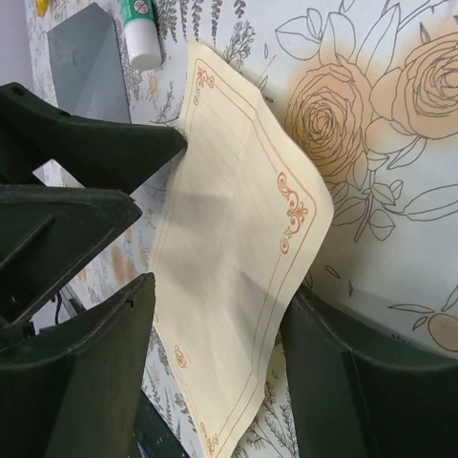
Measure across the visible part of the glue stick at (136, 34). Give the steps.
Real span ≈ 1.8 cm
Edge pixels: (125, 36), (155, 31)
Span in pixels = √((155 − 125)² + (36 − 31)²) = 30 px
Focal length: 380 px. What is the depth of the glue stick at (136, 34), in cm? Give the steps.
Depth = focal length × real span / span in pixels = 380 × 1.8 / 30 = 22.8 cm
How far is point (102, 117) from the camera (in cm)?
35.2
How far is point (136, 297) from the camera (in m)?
0.121
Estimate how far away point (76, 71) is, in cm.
38.0
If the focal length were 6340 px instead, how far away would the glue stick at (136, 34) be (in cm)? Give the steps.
Depth = focal length × real span / span in pixels = 6340 × 1.8 / 30 = 380.4 cm
